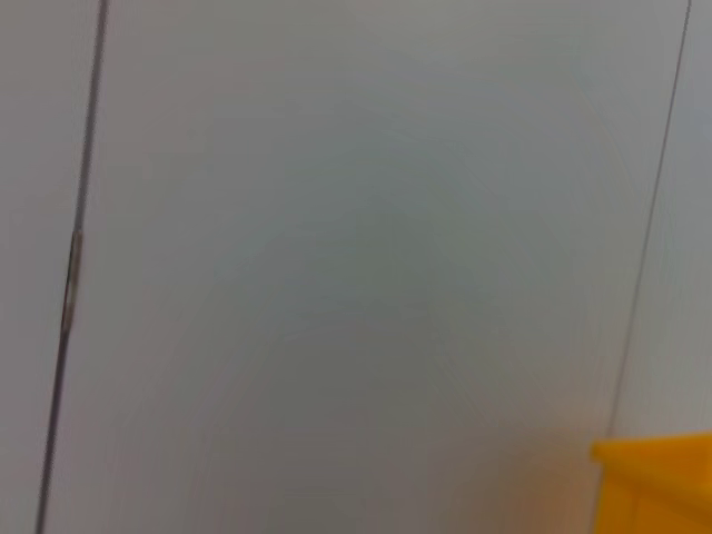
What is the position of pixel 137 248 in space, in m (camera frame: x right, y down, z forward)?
(-0.099, -0.010, 0.319)

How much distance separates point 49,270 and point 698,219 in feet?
1.582

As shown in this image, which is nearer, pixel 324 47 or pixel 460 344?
pixel 324 47

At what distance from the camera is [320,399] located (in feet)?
1.249

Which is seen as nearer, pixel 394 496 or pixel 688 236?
pixel 394 496

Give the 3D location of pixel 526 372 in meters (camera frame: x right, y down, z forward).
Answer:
(0.122, 0.071, 0.467)

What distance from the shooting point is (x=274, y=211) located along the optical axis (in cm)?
35.1

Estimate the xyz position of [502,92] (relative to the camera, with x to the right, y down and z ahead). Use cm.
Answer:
(9.4, -10.9, 41.9)

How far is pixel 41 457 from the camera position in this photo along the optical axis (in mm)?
311

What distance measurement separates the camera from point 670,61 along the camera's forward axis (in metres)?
0.502

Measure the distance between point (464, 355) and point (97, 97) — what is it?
263mm

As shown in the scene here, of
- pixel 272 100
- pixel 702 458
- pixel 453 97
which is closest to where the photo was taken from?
pixel 272 100

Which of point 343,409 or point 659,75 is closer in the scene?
point 343,409

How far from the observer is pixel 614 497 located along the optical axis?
1.335 ft

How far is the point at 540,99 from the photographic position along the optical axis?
43.6 cm

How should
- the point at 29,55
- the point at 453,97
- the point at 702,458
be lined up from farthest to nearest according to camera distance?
the point at 702,458 > the point at 453,97 > the point at 29,55

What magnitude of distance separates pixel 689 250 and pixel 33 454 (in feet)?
1.603

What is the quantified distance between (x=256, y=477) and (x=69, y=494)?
0.094 m

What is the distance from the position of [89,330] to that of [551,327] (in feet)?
1.005

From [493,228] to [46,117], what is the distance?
264 millimetres

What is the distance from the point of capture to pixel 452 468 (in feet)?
1.453

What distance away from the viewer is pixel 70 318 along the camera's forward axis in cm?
31.0

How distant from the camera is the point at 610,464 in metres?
0.410
